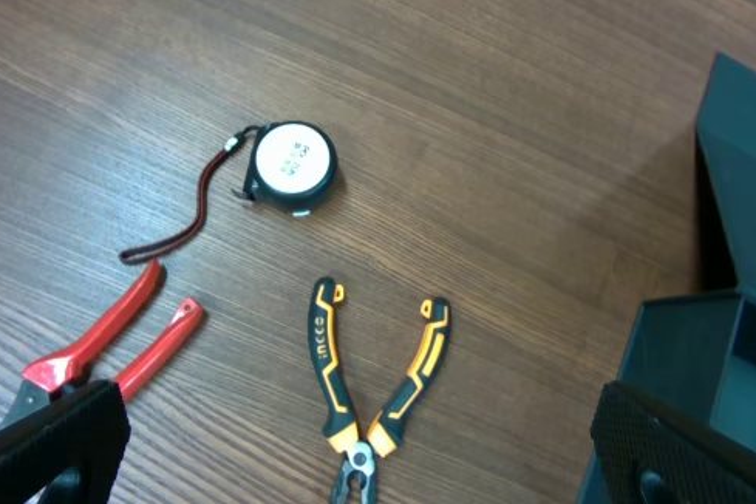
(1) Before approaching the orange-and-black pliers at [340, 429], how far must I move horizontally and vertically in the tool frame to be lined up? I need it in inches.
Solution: Left by 0.5 in and down by 6.4 in.
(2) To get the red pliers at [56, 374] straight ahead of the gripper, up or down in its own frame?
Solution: Down.
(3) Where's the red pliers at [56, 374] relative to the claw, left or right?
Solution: Left.
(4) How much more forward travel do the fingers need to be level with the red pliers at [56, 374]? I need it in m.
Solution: 0.142 m.
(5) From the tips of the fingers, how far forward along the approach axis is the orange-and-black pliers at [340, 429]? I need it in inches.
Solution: 5.5 in.
